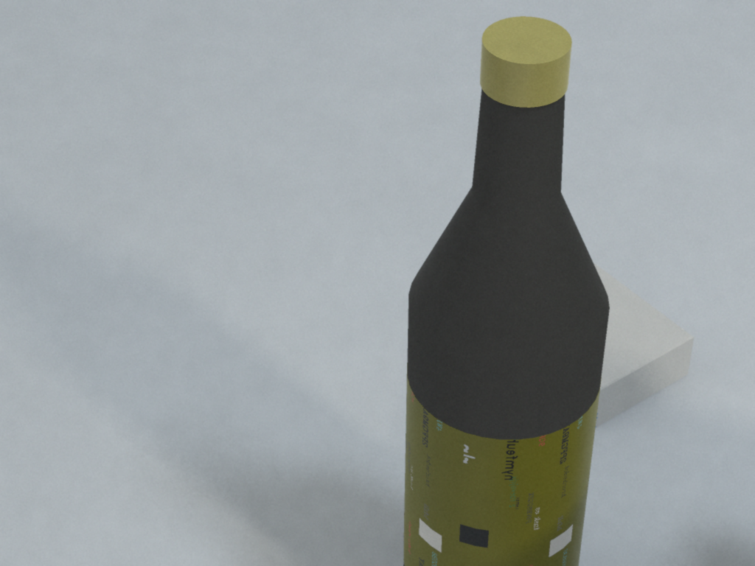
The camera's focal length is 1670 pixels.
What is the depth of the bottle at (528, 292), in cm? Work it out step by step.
Actual size ~ 7.3 cm
Opposite edges: (410, 289), (607, 294)
Size in the image = sqrt((607 - 410)**2 + (294 - 289)**2) = 197 px
Distance = focal length * actual size / size in the image = 1670 * 7.3 / 197 = 61.9 cm
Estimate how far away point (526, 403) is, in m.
0.61
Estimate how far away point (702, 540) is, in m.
0.78
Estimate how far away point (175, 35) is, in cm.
112.6
